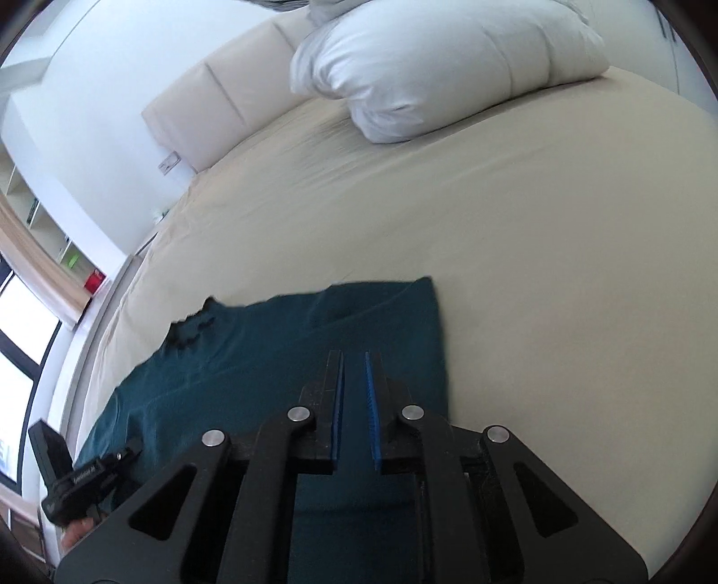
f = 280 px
**Measure pixel 312,452 to the sweater at 269,342, straight line.
A: 9.6 cm
B: 18.5 cm**
B

**Pixel 525,367 is it farther from camera than the sweater at 269,342?
A: No
B: Yes**
A

**Tell me if pixel 471,363 is beyond 40 cm from the camera.
A: Yes
B: No**
B

**Next, the distance between pixel 471,363 and pixel 205,246.
A: 103.5 cm
B: 51.7 cm**
B

**Which is nearest the camera out of pixel 312,452 and pixel 536,179?
A: pixel 536,179
B: pixel 312,452**
B

**Find the real distance, not the image one, between pixel 149,227 and pixel 536,179.
A: 169.4 cm
B: 251.5 cm
C: 373.4 cm
D: 114.1 cm**
B

**Determine the distance from pixel 525,367 to pixel 226,400.
A: 13.4 cm
B: 23.1 cm**
B

